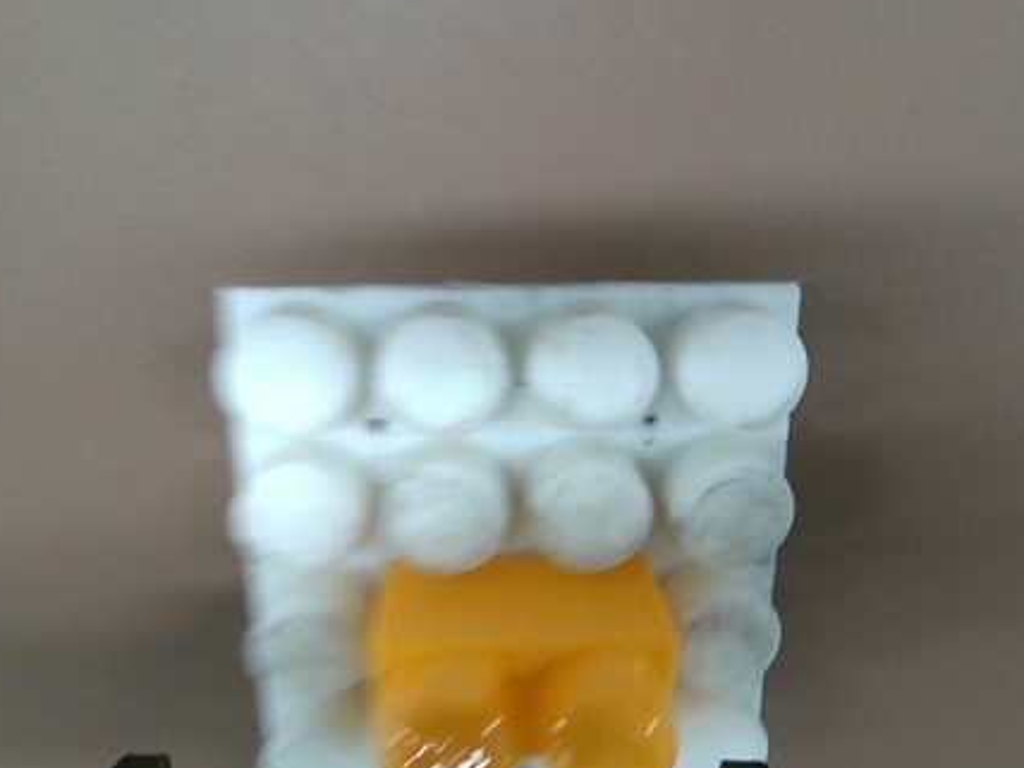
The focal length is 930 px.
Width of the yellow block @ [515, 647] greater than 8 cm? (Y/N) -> N
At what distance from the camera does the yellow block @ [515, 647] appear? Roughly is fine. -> ~19 cm
